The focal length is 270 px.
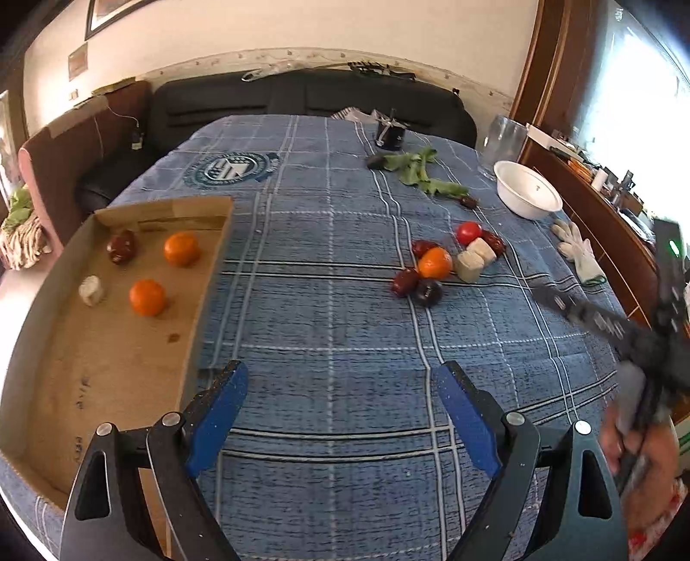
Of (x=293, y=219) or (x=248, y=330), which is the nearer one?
(x=248, y=330)

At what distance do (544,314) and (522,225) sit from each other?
7.76 inches

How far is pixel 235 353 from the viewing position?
0.179m

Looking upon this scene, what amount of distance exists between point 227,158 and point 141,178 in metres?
0.157

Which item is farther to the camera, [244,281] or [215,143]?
[215,143]

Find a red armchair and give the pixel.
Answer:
[55,150]

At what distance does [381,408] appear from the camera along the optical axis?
167 mm

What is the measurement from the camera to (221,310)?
0.200m

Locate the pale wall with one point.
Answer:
(302, 30)

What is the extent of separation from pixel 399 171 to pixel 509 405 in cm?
37.2

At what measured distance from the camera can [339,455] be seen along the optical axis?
0.471 feet

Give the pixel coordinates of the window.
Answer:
[638, 107]

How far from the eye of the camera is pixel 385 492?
0.128 m

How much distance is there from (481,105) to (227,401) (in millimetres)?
1772

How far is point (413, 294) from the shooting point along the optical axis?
0.764 ft

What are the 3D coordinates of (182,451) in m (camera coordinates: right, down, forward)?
(-0.048, 0.048, 0.057)

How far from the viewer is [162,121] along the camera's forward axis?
101.3 cm

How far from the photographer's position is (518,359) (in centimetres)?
20.5

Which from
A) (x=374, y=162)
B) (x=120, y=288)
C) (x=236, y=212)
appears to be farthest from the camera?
(x=374, y=162)

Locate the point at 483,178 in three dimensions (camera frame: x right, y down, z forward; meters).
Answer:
(0.291, -0.230, 0.461)

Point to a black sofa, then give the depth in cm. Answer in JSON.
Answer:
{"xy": [302, 107], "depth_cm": 105.3}
